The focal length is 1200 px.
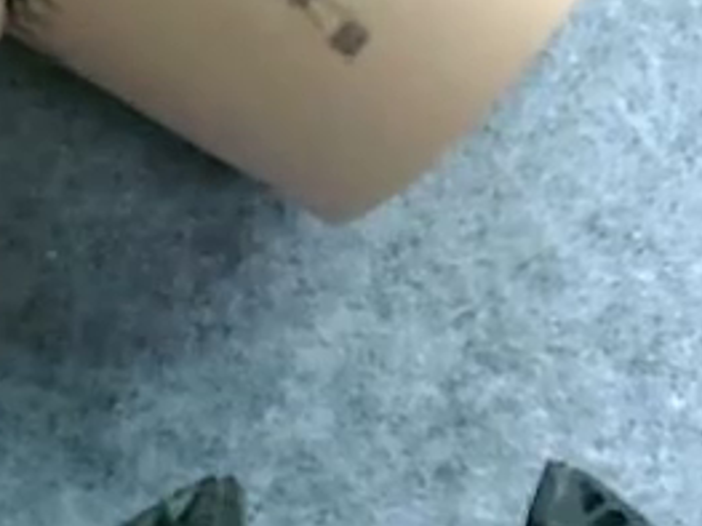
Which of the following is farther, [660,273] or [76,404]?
[660,273]

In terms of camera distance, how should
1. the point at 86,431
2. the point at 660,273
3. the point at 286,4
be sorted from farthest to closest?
the point at 660,273, the point at 86,431, the point at 286,4

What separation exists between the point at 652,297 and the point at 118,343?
2.77 inches

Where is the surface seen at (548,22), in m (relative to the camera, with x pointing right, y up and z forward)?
(0.017, 0.021, 0.104)

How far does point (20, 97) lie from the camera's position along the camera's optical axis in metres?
0.139

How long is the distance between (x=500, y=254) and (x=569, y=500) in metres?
0.041

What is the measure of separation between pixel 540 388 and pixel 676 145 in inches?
1.59

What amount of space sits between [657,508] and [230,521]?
0.065 metres

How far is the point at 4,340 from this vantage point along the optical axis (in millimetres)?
133

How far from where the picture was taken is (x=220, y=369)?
0.458 feet

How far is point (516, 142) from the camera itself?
0.158 m

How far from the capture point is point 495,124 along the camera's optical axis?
0.516 ft

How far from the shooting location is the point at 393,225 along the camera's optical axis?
0.492 feet

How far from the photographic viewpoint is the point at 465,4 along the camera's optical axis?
10.2cm

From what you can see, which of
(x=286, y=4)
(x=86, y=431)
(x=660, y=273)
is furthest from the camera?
(x=660, y=273)

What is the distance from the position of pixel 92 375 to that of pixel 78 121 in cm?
3.0

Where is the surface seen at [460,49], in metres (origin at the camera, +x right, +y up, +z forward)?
(0.009, 0.018, 0.103)

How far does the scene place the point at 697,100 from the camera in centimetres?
16.8

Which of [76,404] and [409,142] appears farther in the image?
[76,404]

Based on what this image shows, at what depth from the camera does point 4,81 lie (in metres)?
0.139

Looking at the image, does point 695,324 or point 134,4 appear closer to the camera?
point 134,4

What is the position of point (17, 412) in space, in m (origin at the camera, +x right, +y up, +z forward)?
(-0.037, -0.016, 0.132)
